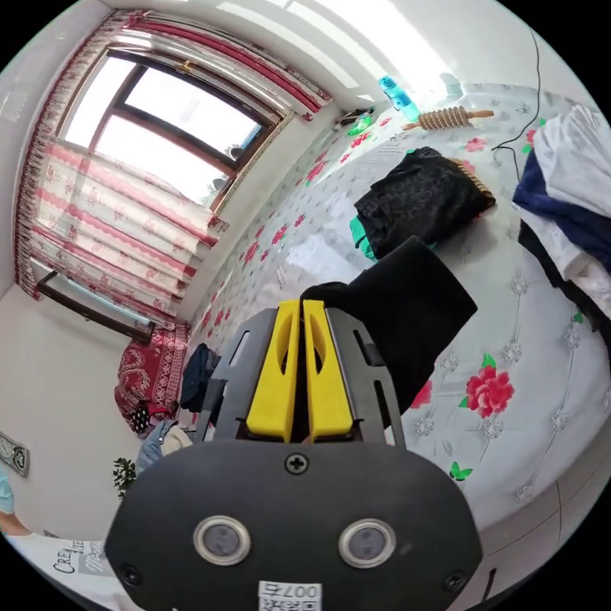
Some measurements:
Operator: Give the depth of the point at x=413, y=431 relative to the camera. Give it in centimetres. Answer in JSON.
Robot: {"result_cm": 30.8}
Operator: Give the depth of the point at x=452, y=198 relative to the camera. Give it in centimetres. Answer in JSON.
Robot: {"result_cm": 32.4}
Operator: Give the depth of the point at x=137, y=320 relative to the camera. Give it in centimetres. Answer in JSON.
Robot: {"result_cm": 190.0}
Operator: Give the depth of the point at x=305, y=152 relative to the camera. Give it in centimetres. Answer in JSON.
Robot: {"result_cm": 150.3}
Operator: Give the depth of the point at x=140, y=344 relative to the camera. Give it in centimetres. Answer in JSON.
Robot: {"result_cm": 173.3}
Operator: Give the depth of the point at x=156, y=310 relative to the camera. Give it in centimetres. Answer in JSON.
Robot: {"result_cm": 195.3}
